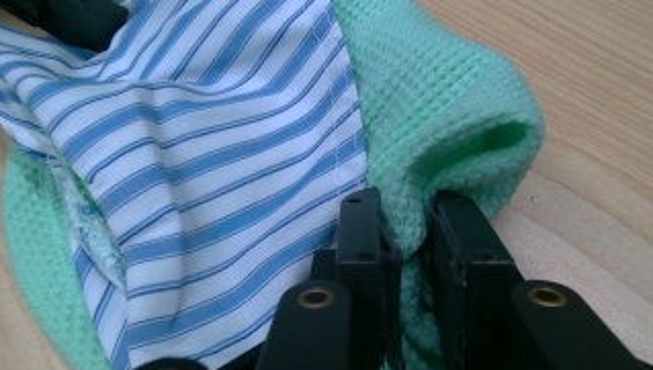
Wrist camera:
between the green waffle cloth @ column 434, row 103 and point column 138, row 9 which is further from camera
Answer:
point column 138, row 9
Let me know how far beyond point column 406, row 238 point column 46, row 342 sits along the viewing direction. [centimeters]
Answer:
2.1cm
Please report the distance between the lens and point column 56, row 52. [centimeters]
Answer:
12.3cm
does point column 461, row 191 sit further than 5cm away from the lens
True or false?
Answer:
true
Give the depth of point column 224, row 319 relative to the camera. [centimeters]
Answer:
9.2cm
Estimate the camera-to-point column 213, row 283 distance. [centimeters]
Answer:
9.5cm
